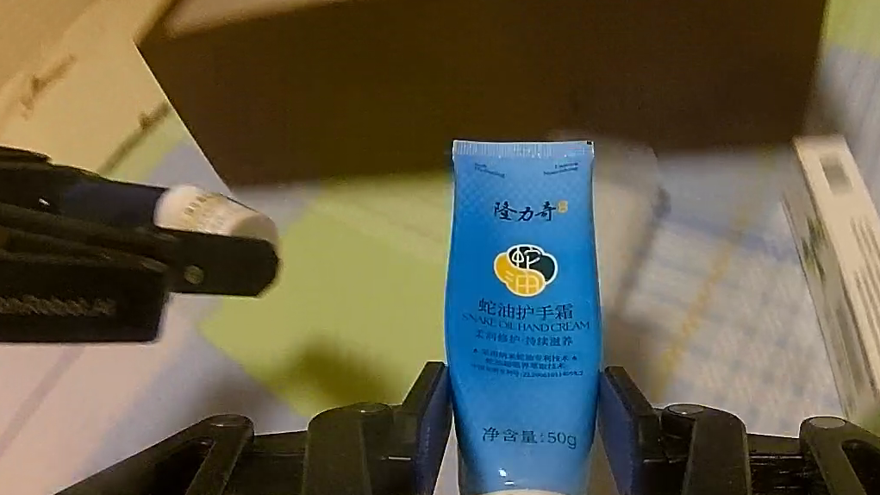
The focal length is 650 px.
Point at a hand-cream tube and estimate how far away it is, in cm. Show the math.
Location: (525, 286)
Opposite edges: (446, 349), (601, 349)
Apparent size = 601 - 446 = 155 px
Actual size ≈ 3.5 cm
Depth = focal length × actual size / apparent size = 650 × 3.5 / 155 = 14.7 cm
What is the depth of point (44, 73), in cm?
118.2
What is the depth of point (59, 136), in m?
0.993
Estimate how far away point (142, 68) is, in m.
1.069
